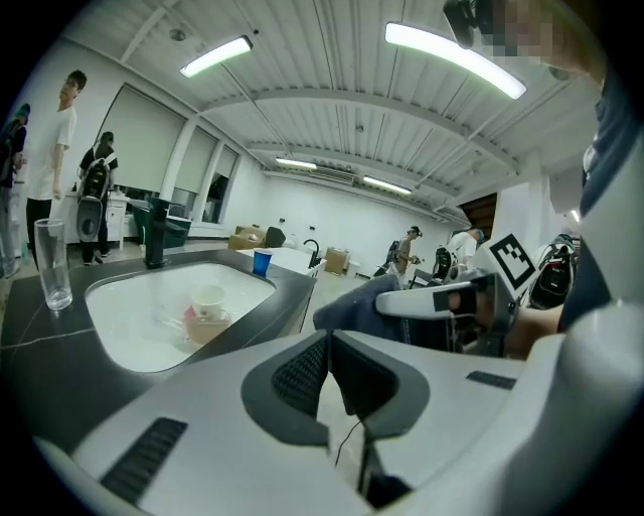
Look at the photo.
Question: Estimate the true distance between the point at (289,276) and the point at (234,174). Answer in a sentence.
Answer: As the crow flies, the point at (289,276) to the point at (234,174) is 185.1 inches.

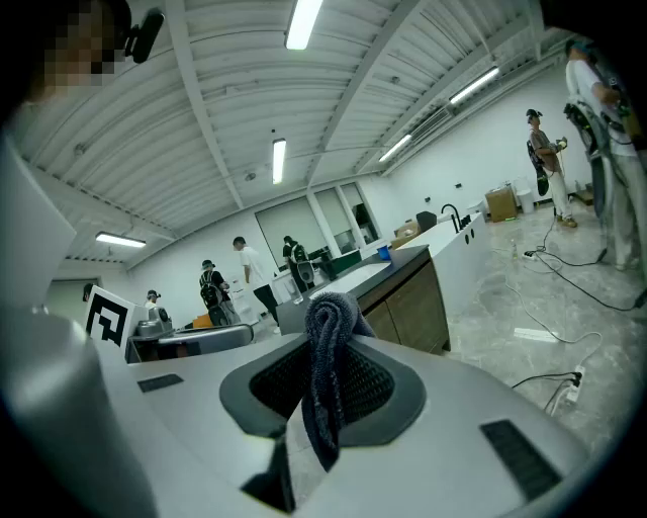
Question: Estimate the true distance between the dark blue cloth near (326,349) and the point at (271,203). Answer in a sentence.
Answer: As the crow flies, the dark blue cloth near (326,349) to the point at (271,203) is 177.9 inches.

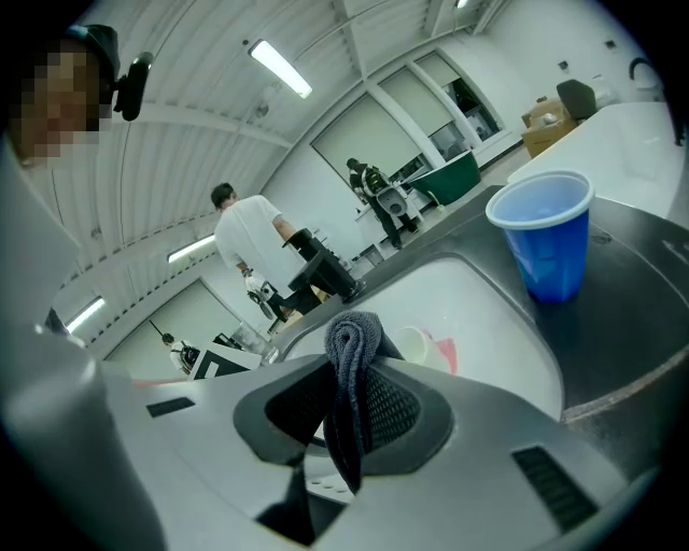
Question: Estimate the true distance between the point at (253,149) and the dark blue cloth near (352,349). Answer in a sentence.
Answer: As the crow flies, the point at (253,149) to the dark blue cloth near (352,349) is 137.9 inches.

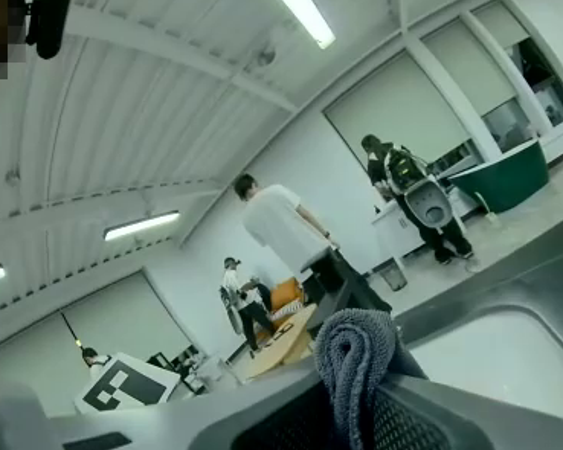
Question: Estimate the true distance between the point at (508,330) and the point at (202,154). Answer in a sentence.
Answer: As the crow flies, the point at (508,330) to the point at (202,154) is 148.2 inches.

